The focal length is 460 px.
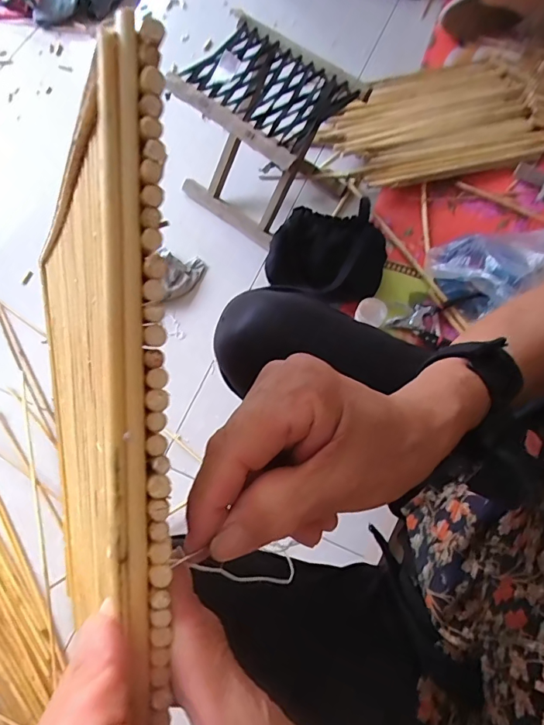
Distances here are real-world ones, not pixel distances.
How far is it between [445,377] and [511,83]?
1494 mm

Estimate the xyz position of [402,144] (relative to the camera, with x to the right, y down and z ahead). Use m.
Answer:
(0.300, -0.501, 1.050)

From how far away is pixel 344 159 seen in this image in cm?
97.7

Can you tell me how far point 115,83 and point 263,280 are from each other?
752 millimetres

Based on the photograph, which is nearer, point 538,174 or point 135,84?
point 135,84

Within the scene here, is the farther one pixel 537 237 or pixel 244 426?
pixel 537 237

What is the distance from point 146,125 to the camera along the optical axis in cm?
14.8

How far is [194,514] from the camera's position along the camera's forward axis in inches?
6.75

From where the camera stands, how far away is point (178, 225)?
3.163 ft

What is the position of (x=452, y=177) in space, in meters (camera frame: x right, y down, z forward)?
(0.407, -0.416, 1.028)

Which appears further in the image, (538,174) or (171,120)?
(538,174)

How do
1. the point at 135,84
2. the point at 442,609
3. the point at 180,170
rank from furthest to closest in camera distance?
the point at 180,170 > the point at 442,609 > the point at 135,84

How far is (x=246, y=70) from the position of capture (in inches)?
29.85

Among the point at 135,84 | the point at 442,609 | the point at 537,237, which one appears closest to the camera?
the point at 135,84

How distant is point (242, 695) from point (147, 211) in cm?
16.4

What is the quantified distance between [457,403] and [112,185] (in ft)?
0.623

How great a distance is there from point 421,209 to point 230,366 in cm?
75.7

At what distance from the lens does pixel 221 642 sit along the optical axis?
0.532 feet

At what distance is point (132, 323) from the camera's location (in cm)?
15.2

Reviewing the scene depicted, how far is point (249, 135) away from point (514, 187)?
660 mm

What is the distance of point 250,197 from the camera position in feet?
3.460

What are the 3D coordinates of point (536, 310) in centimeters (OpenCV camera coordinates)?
(18.6, -3.7, 32.2)

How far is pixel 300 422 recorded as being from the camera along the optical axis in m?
0.179
